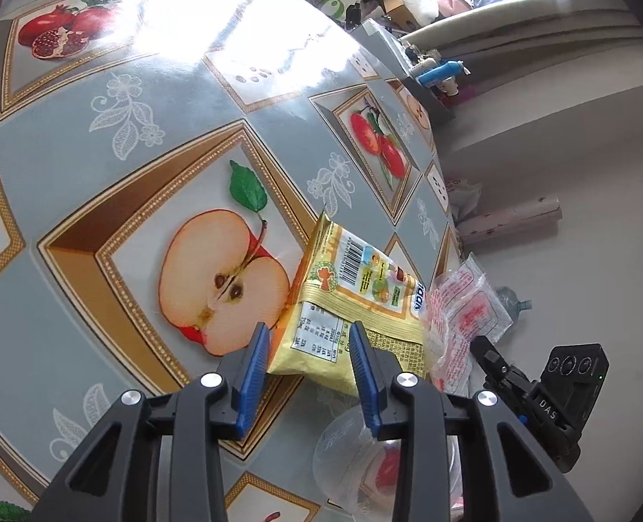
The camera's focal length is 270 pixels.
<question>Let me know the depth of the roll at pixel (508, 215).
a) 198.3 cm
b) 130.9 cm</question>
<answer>b)</answer>
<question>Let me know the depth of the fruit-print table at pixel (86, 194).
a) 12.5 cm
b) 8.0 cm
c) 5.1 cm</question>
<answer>b)</answer>
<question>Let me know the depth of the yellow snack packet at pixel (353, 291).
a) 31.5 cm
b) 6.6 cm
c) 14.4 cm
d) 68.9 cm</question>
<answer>c)</answer>
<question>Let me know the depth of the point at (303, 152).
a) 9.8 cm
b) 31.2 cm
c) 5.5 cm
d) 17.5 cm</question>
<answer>d)</answer>
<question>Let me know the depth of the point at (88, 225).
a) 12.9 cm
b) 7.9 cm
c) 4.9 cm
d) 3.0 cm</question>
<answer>b)</answer>
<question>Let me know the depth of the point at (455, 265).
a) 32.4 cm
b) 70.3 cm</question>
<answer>a)</answer>
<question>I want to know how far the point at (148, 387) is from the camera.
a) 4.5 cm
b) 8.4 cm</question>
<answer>b)</answer>
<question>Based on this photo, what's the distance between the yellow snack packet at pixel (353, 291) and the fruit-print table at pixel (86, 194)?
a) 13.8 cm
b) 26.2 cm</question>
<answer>a)</answer>
